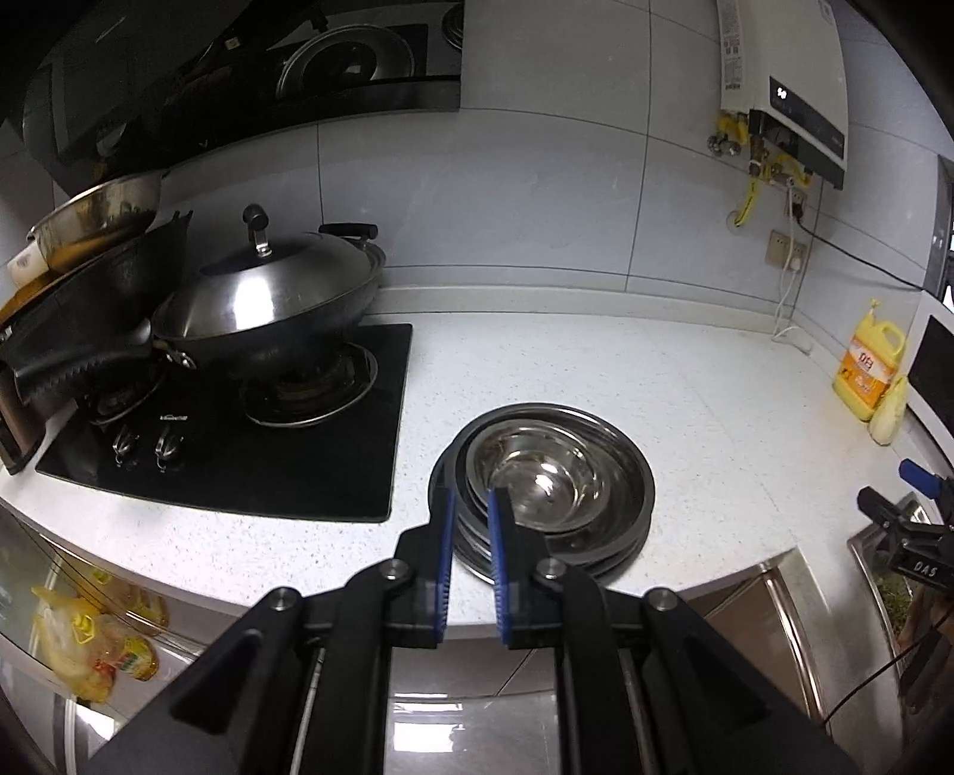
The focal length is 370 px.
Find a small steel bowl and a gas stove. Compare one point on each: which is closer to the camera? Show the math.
Small steel bowl: pixel (551, 477), depth ≈ 35.6 cm
Gas stove: pixel (306, 445), depth ≈ 40.4 cm
Compare the depths: 35.6 < 40.4
Answer: small steel bowl
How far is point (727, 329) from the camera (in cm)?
75.4
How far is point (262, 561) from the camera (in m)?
0.283
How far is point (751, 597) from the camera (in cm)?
33.5
